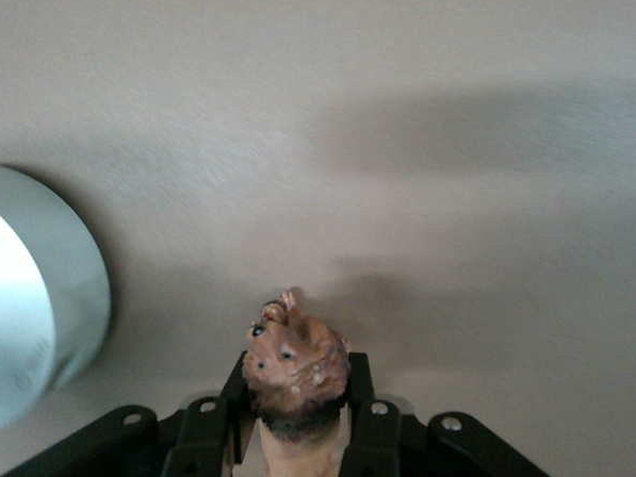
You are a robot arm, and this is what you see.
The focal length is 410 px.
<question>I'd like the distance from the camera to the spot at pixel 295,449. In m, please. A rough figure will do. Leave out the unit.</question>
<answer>0.14</answer>
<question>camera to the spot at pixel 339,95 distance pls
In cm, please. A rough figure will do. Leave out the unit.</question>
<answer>17</answer>
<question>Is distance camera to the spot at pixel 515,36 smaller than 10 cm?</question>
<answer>No.</answer>
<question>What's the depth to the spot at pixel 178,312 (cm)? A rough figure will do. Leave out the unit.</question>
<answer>20</answer>
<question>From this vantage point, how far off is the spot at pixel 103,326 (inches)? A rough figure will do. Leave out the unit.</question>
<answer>8</answer>
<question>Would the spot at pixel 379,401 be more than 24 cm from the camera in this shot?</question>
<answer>No.</answer>
